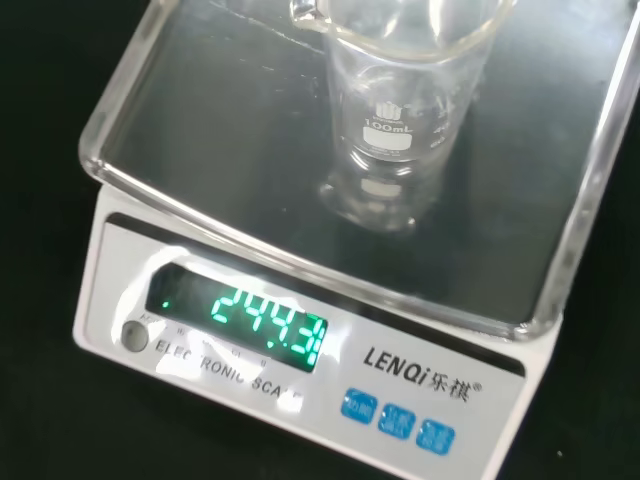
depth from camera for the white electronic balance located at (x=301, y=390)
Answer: 25.5 cm from the camera.
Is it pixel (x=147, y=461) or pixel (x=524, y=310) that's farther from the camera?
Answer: My answer is pixel (x=147, y=461).
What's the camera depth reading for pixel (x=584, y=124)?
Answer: I'd estimate 23.0 cm.
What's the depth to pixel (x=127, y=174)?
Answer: About 23.0 cm.
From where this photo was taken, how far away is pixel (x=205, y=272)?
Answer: Roughly 25.2 cm from the viewpoint.
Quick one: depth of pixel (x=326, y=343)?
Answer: Roughly 24.7 cm from the viewpoint.
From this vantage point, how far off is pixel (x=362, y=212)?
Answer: Estimated at 22.8 cm.
